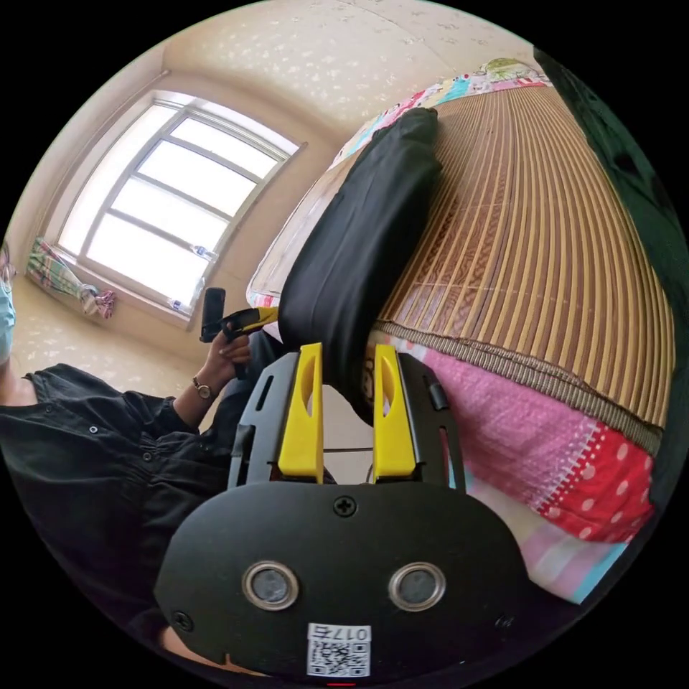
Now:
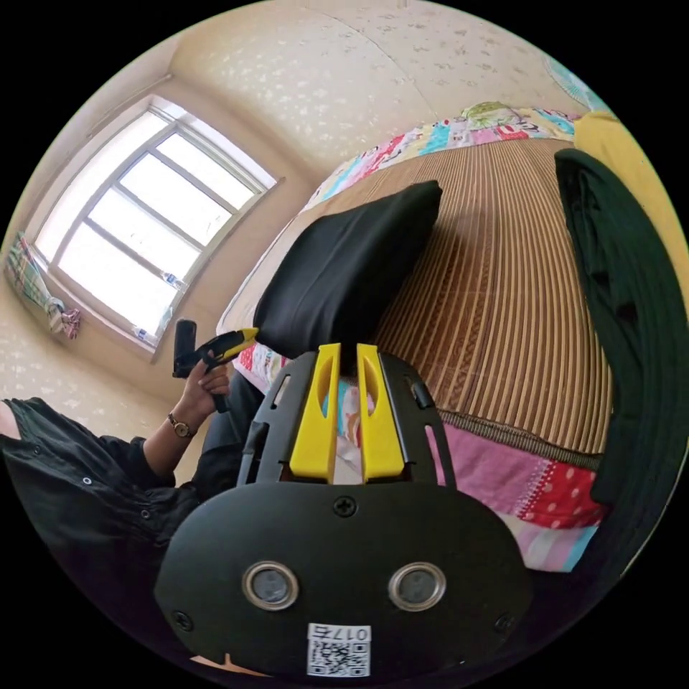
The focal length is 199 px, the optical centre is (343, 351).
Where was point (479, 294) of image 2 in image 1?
[494, 206]
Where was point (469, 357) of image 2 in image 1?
[480, 271]
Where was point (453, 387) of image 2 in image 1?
[458, 307]
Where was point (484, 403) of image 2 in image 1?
[499, 326]
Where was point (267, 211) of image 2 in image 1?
[292, 176]
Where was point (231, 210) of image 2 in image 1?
[255, 180]
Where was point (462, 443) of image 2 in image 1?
[467, 383]
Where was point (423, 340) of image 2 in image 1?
[426, 260]
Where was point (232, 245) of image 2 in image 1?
[258, 213]
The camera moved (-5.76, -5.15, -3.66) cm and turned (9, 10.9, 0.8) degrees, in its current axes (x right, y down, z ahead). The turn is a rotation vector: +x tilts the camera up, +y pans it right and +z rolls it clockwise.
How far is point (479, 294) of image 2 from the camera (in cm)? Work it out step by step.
Match in image 1: (494, 206)
Lens distortion: too large to triangulate
Depth ≈ 22.4 cm
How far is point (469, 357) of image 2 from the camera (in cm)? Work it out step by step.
Match in image 1: (480, 271)
Lens distortion: too large to triangulate
Depth ≈ 20.1 cm
